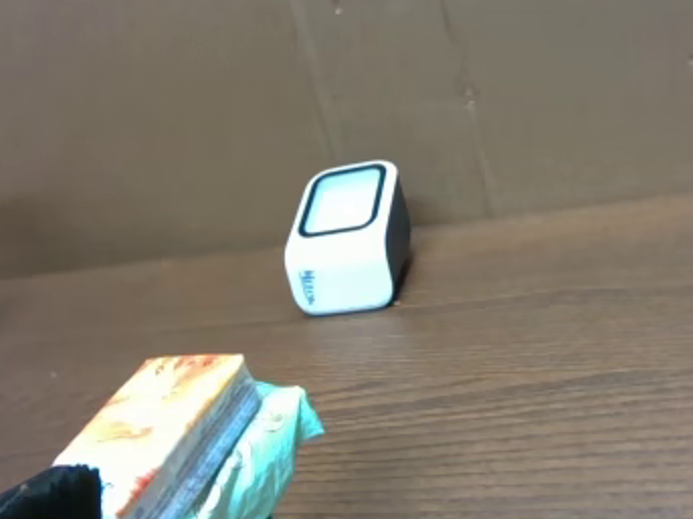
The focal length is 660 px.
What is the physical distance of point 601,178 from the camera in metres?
0.578

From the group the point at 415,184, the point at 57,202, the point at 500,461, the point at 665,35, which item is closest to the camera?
the point at 500,461

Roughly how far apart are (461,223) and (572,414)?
0.319 metres

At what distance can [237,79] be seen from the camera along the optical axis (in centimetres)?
67.6

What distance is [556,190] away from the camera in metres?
0.599

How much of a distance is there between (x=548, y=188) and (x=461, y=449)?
320mm

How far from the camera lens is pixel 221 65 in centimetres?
67.6

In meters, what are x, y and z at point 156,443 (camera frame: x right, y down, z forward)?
(-0.062, 0.061, 0.224)

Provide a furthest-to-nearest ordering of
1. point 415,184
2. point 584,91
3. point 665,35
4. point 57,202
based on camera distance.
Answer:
point 57,202, point 415,184, point 584,91, point 665,35

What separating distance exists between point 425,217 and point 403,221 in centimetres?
7.8

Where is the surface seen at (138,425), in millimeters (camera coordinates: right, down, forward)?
(-72, 58, 236)

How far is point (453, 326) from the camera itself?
48.3cm

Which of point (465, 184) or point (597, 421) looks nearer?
point (597, 421)

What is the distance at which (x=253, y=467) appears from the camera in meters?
0.240

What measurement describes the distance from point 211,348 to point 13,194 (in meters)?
0.471

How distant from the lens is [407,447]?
380 mm

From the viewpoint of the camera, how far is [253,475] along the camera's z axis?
239mm

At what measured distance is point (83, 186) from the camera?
0.829m

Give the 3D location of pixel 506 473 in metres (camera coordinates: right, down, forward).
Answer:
(0.084, 0.113, 0.337)

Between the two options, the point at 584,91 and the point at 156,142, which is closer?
the point at 584,91

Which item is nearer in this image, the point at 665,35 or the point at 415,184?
the point at 665,35

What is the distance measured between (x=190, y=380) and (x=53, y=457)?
29.8 centimetres

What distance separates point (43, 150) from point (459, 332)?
598 millimetres
